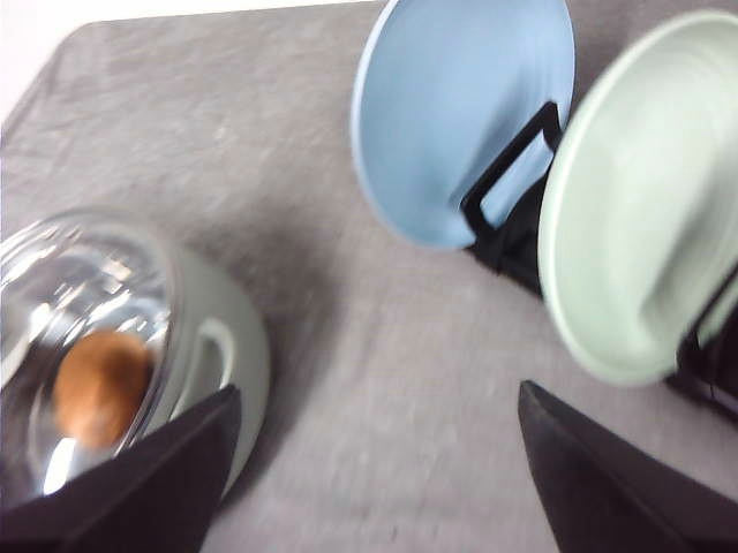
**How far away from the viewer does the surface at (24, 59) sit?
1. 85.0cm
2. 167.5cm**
1

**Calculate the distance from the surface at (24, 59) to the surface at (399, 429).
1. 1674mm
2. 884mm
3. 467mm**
2

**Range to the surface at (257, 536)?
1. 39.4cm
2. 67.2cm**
1

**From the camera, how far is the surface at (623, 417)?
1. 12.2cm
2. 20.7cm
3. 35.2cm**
3

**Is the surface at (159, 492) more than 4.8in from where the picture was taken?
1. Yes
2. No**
2

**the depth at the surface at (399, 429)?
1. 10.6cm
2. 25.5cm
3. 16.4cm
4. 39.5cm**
4

